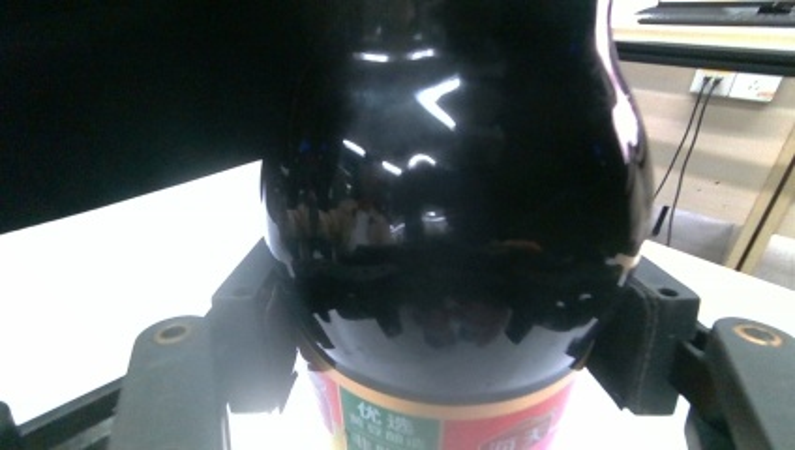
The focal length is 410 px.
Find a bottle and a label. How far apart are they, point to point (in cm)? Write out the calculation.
Bottle: at (456, 197), depth ≈ 4.9 cm
Label: at (375, 420), depth ≈ 7.1 cm
Offset in the image plane ≈ 3.9 cm
Depth offset = 7.1 - 4.9 = 2.2 cm
Distance = sqrt(offset in the image plane^2 + depth offset^2) = sqrt(3.9^2 + 2.2^2) = 4.5 cm
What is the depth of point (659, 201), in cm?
127.0
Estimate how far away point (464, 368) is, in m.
0.06
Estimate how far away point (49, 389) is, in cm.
21.5
